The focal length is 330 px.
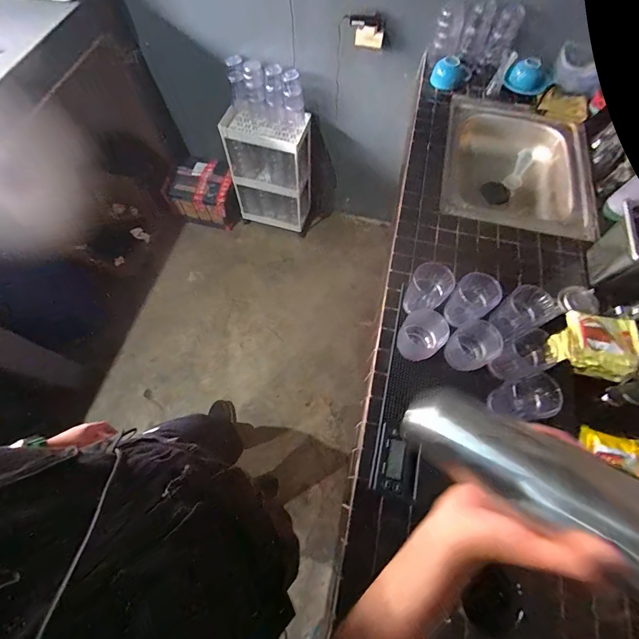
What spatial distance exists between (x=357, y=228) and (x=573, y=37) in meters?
1.120

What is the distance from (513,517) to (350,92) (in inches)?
62.71

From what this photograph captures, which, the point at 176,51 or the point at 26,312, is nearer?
the point at 26,312

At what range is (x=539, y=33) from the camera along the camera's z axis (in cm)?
105.9

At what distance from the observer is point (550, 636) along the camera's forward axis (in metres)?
0.624

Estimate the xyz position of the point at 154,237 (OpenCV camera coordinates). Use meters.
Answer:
(-0.929, -0.464, 1.875)

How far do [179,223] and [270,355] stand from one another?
98.0 cm

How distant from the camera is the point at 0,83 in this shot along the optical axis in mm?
1040

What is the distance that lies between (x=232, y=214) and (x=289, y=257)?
406 mm

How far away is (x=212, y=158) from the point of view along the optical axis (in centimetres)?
194.6

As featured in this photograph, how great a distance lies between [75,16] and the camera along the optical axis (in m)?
1.172

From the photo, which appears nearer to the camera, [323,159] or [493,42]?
[493,42]

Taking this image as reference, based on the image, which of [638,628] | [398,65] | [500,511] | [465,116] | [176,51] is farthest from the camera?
[176,51]

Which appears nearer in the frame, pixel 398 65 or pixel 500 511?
pixel 500 511

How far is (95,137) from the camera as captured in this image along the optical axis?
160.2 centimetres

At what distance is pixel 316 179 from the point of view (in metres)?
1.831

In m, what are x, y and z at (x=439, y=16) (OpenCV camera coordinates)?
(0.393, -0.991, 1.086)

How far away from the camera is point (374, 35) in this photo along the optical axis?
1138 millimetres

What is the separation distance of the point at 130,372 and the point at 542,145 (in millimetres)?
1888

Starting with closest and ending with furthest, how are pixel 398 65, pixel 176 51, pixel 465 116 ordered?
1. pixel 465 116
2. pixel 398 65
3. pixel 176 51

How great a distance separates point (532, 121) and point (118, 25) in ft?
5.035

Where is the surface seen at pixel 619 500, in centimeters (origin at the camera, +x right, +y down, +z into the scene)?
(23.5, 14.1, 25.9)

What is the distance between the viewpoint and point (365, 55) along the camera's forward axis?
124.2 cm
